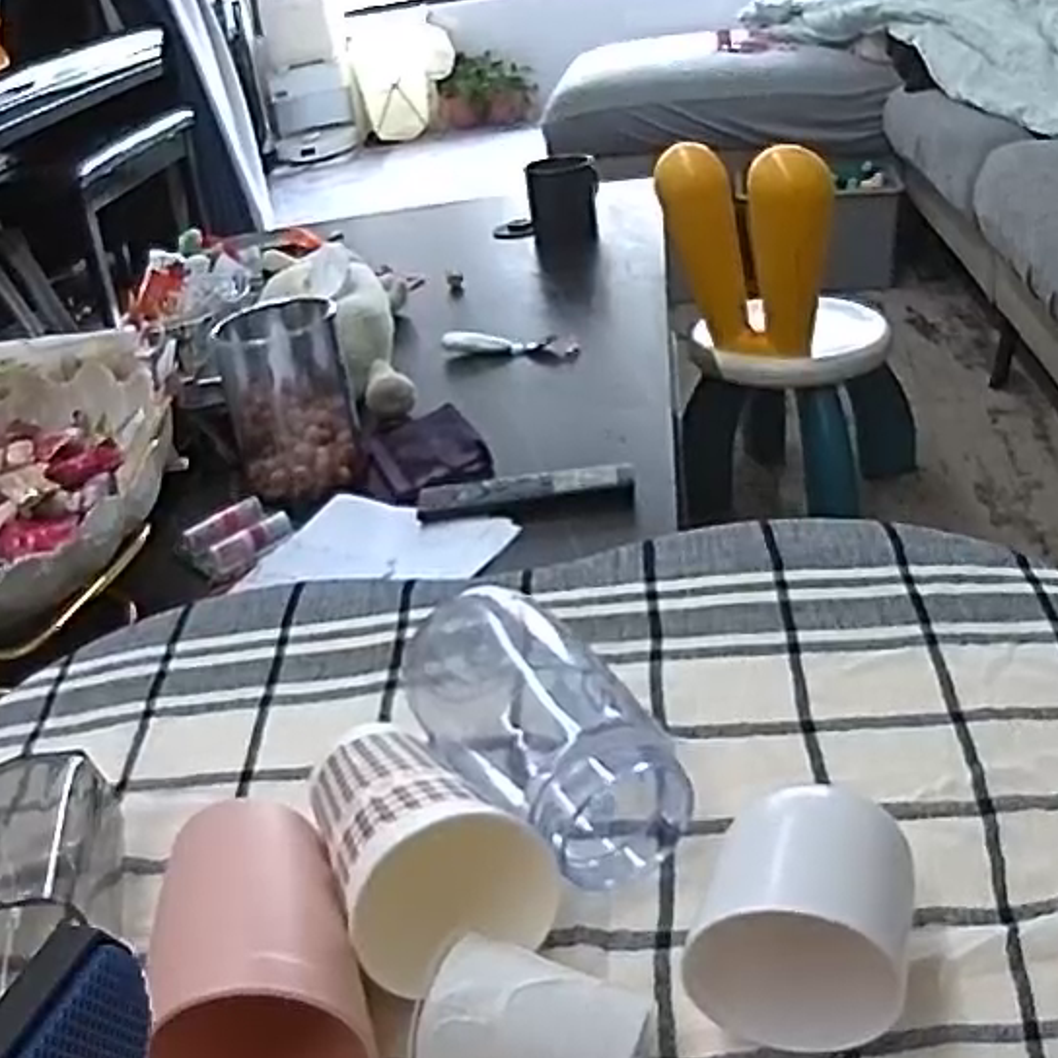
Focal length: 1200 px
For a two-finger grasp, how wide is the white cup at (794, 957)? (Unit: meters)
About 0.061 meters.
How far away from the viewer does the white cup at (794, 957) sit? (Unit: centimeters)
About 33.4 centimeters.
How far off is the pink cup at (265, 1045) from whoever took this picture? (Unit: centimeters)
About 35.7 centimeters.
